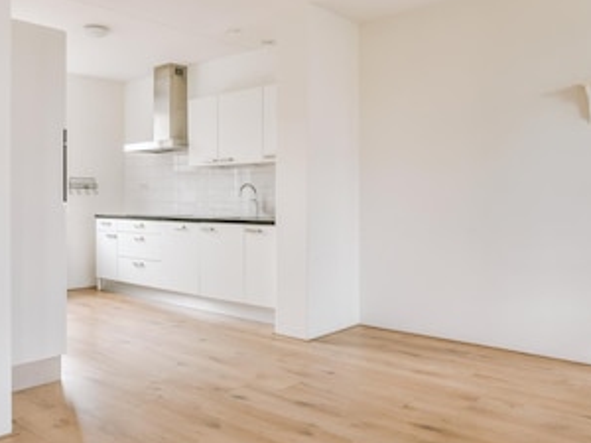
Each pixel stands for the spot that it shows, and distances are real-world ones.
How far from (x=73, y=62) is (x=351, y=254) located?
3.64m

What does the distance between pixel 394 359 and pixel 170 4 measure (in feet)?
10.1

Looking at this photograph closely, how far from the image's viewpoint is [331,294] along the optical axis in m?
4.60

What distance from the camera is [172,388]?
3167 millimetres

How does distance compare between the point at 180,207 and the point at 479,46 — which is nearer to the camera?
the point at 479,46

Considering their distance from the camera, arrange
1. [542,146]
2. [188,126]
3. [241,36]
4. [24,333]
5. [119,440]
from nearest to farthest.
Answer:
1. [119,440]
2. [24,333]
3. [542,146]
4. [241,36]
5. [188,126]

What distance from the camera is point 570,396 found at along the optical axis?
3303 mm

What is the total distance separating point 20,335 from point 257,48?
370 centimetres

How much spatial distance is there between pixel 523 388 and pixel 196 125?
395cm

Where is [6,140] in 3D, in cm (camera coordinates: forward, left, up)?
(242, 135, 38)

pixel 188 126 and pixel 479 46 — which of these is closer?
pixel 479 46

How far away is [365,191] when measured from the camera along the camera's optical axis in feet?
15.9

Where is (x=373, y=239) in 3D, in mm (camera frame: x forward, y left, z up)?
(4820, -627, -149)

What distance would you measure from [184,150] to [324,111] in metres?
2.56

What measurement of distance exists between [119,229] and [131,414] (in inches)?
144

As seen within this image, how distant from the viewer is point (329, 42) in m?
4.51

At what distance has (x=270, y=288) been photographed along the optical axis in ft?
15.6

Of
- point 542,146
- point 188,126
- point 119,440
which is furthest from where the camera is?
point 188,126

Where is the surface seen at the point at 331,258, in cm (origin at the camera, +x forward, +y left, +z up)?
(457, -27, -30)

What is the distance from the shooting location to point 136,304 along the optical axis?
5.71 meters

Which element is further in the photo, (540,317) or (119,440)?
(540,317)

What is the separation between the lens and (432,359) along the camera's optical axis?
396 cm

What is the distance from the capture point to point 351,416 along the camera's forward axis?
2.88m
